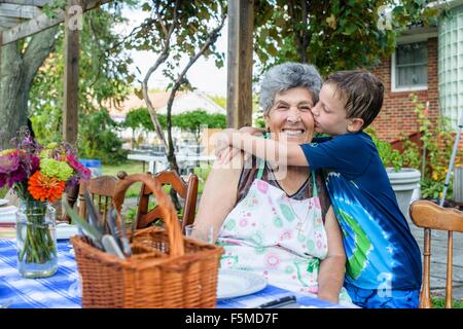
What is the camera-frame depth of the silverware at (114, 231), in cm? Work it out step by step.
Edge pixels: (114, 207), (121, 250)
True size across the line of sight ~ 8.3 cm
Apparent size = sqrt((121 - 114)**2 + (250 - 207)**2) = 44 px
Focal length ~ 570 px
Depth = focal length * true size / apparent size = 570 * 8.3 / 44 = 107.5 cm
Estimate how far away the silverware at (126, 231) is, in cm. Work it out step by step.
Edge pixels: (124, 214), (127, 256)
True size across the line of sight ~ 7.9 cm
Apparent size = sqrt((127 - 124)**2 + (256 - 214)**2) = 42 px
Depth = focal length * true size / apparent size = 570 * 7.9 / 42 = 107.2 cm
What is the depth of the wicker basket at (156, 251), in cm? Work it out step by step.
Edge pixels: (72, 246), (221, 247)
True size across the line of sight ~ 26.9 cm
Apparent size = sqrt((221 - 72)**2 + (247 - 246)**2) = 149 px
Depth = focal length * true size / apparent size = 570 * 26.9 / 149 = 102.9 cm
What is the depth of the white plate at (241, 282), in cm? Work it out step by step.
Edge pixels: (216, 284), (267, 284)
True size across the line of sight ~ 12.9 cm
Apparent size = 267 - 216 = 51 px
Depth = focal length * true size / apparent size = 570 * 12.9 / 51 = 144.2 cm
